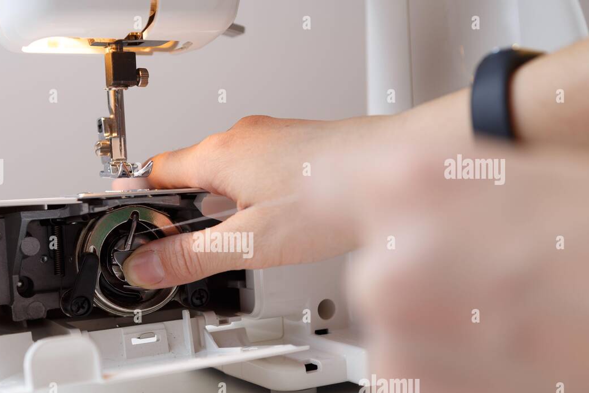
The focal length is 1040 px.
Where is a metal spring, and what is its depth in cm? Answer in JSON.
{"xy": [58, 251], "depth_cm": 50.7}
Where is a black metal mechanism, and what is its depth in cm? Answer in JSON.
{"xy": [88, 258], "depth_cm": 49.9}
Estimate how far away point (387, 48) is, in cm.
57.2
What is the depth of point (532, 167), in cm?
28.0
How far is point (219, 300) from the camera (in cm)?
56.5
